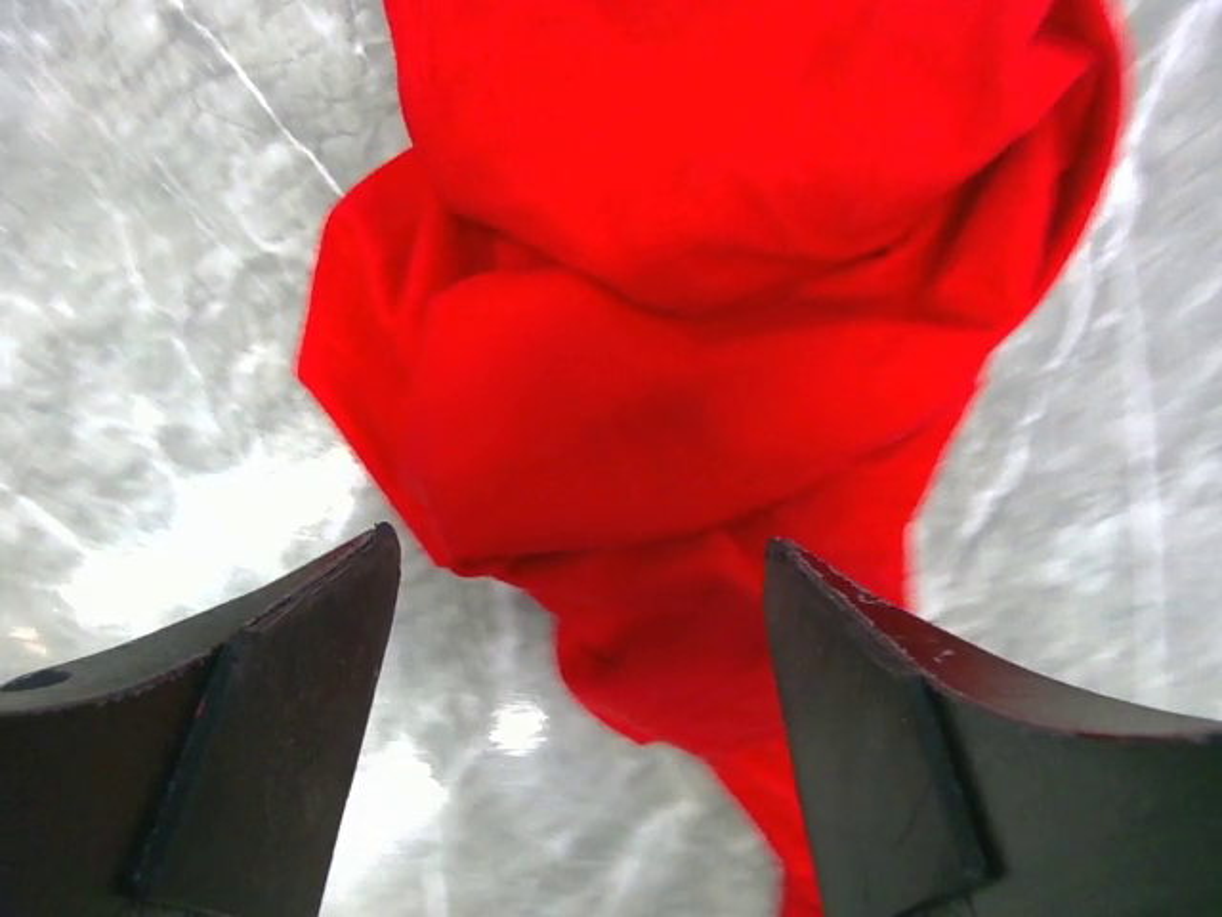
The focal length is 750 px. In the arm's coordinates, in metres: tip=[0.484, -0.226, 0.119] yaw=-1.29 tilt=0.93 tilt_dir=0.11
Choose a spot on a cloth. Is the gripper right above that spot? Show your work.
Cloth: at (690, 268)
Spot straight below the gripper: (554, 538)
Offset right in the image ≈ 0.036 m
Offset up in the image ≈ 0.070 m
Image right, in the arm's axes = (cos(yaw), sin(yaw)) = (cos(-1.29), sin(-1.29)) = (0.277, -0.961)
Image up, in the arm's axes = (-sin(yaw), cos(yaw)) = (0.961, 0.277)
Move = offset right × image right + offset up × image up = 0.036 × (0.277, -0.961) + 0.070 × (0.961, 0.277) = (0.077, -0.015) m
Goal = tip + move = (0.484, -0.226) + (0.077, -0.015) = (0.561, -0.241) m
Length of the move = √(0.077² + (-0.015)²) = 0.078 m
Lined up (within 0.02 m)? 0.078 ≥ 0.02, so no
